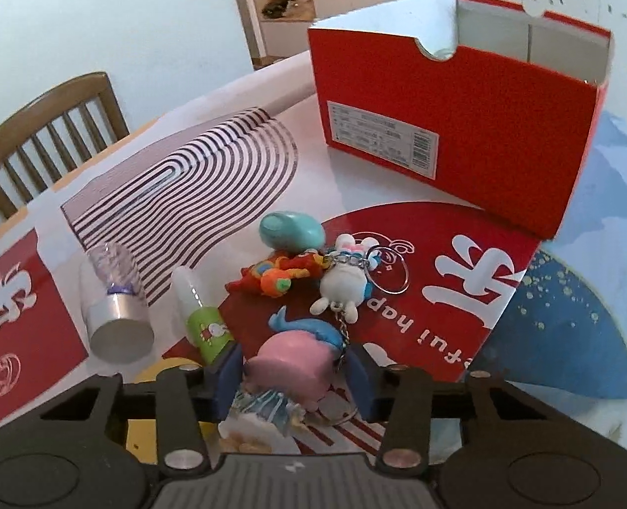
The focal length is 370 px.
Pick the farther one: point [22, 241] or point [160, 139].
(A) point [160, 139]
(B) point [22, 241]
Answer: A
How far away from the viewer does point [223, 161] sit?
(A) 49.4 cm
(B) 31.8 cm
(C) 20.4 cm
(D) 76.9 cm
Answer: B
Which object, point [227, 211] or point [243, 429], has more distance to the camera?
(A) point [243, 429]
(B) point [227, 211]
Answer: B
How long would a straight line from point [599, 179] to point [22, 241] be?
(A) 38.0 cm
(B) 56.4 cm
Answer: B
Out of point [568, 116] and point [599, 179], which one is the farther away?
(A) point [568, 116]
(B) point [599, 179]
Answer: B
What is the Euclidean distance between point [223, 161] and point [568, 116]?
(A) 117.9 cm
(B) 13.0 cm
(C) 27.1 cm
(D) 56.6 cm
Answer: C
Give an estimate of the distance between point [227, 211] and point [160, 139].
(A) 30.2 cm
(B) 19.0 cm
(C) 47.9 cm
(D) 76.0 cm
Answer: B
